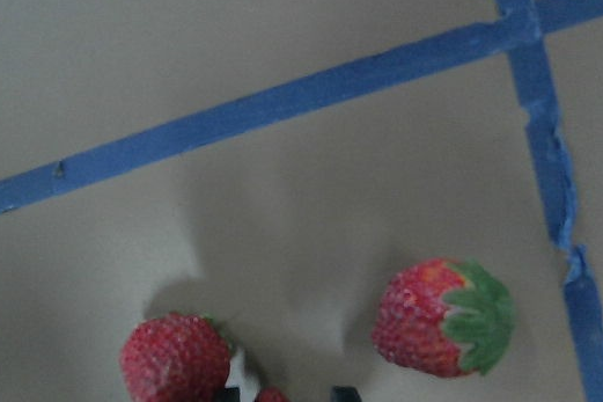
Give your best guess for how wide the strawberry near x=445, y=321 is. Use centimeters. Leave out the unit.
3.3
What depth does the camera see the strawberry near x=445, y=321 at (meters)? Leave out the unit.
0.133
